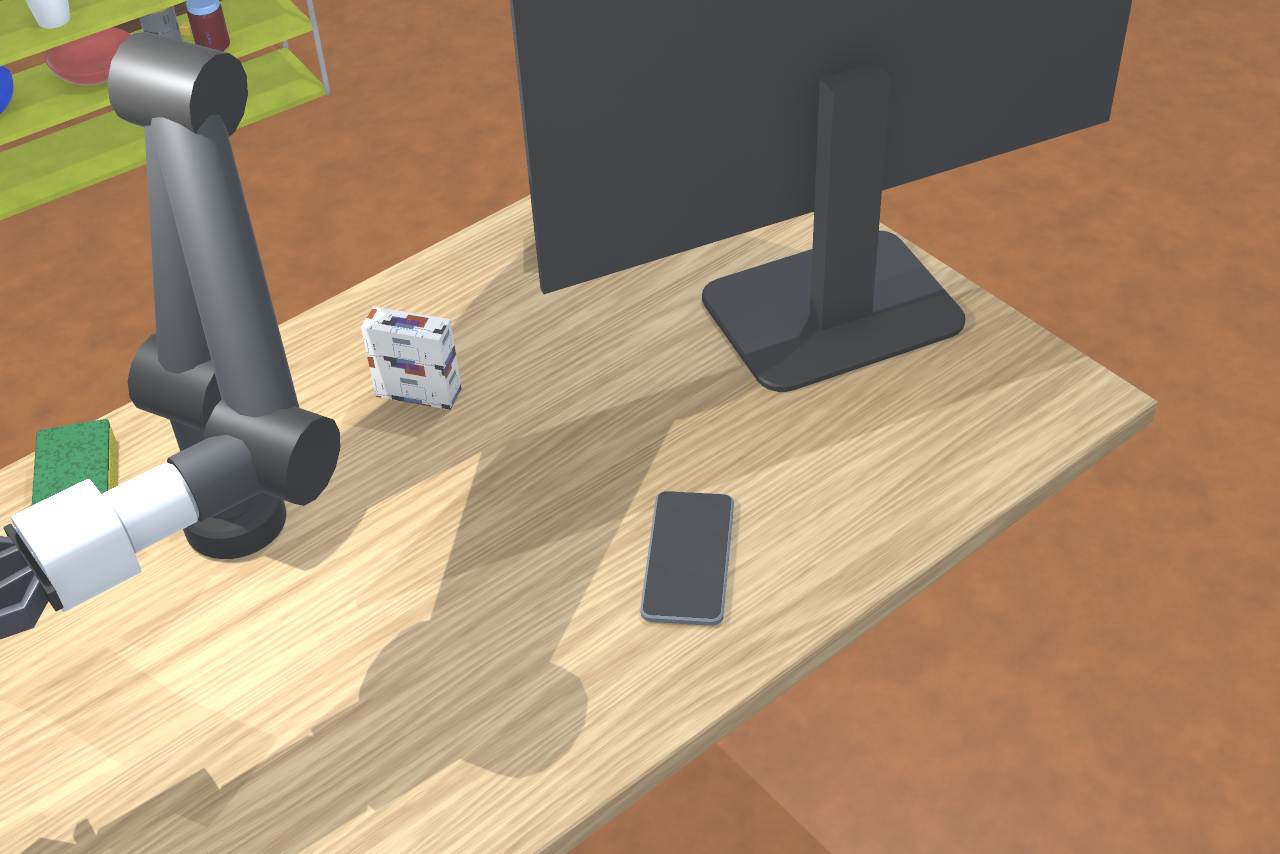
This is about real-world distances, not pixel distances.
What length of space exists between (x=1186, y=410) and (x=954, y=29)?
1.395 metres

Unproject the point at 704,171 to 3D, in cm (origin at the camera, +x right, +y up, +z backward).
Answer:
(5.6, 22.1, -145.3)

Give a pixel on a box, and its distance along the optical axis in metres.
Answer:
[412, 357], 1.530 metres

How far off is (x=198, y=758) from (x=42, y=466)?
34.0 cm

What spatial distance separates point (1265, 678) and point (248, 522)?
1509mm

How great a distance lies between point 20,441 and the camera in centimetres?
273.5

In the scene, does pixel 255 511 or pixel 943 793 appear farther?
pixel 943 793

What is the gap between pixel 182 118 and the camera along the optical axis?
1.202 metres

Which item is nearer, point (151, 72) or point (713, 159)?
point (151, 72)

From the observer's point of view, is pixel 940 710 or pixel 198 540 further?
pixel 940 710

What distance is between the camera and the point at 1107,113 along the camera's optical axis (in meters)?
1.611

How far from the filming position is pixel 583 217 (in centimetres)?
143.2

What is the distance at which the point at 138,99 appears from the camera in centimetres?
121.2

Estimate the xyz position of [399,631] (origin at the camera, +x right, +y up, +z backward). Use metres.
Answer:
(-0.199, -0.169, -1.386)

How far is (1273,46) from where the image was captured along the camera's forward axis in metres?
3.394

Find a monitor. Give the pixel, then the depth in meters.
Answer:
[787,140], 1.469 meters

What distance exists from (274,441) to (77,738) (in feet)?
1.074

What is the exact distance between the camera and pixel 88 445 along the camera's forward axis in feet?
4.923

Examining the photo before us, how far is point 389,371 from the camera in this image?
1.553 m
